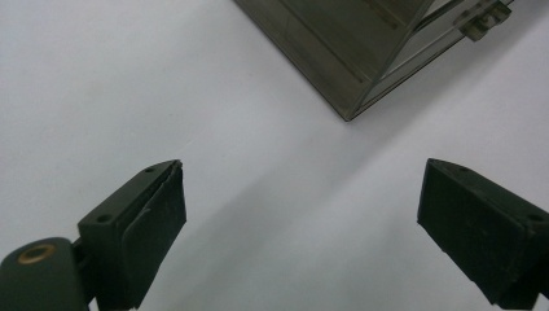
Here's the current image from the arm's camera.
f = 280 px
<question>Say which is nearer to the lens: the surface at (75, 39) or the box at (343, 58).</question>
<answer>The box at (343, 58).</answer>
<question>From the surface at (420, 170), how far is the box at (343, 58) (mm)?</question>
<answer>79 mm.</answer>
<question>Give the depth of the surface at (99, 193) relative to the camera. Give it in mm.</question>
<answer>138 mm.</answer>
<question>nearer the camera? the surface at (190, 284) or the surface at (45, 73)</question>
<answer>The surface at (190, 284).</answer>
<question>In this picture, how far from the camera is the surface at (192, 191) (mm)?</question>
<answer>143 mm.</answer>
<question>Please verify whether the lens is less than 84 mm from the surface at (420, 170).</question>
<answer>No.</answer>
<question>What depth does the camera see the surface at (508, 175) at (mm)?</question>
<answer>165 mm.</answer>
